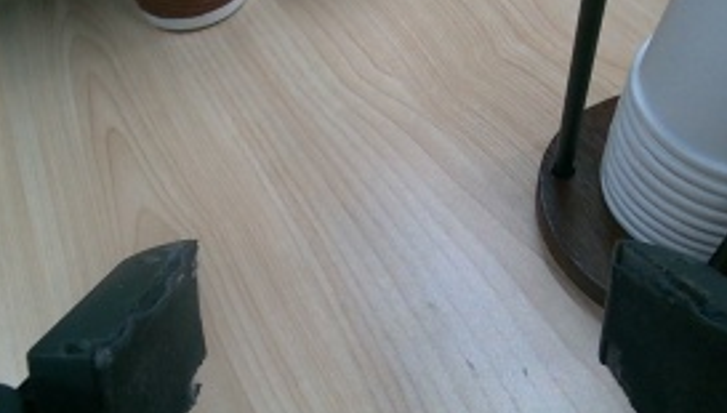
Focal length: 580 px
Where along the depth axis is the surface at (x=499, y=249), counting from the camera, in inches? 8 inches
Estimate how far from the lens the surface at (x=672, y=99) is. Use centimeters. 16 centimeters
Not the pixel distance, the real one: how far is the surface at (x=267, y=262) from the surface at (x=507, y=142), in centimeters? 11 centimeters
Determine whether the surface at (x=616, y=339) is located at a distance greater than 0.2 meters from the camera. No
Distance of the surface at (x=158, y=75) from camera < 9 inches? No
